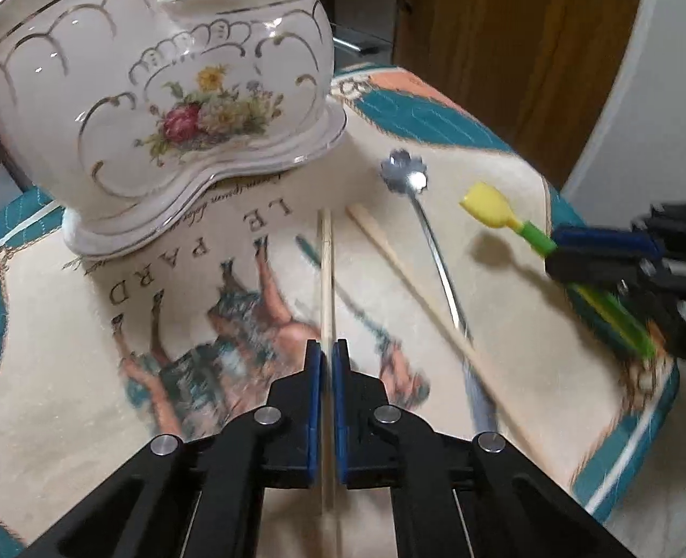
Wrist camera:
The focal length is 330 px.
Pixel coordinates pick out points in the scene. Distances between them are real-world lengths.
(1) Report the point-to-point distance between pixel (272, 333) and pixel (50, 242).
Solution: 174 millimetres
(2) Work out whether pixel (347, 135) or pixel (70, 423) is the more distant one.
Solution: Pixel (347, 135)
(3) Give the 3D distance separating pixel (347, 135) and pixel (70, 423).
Solution: 239 millimetres
(4) Please report the distance between the lens and pixel (272, 333).
Solution: 137 millimetres
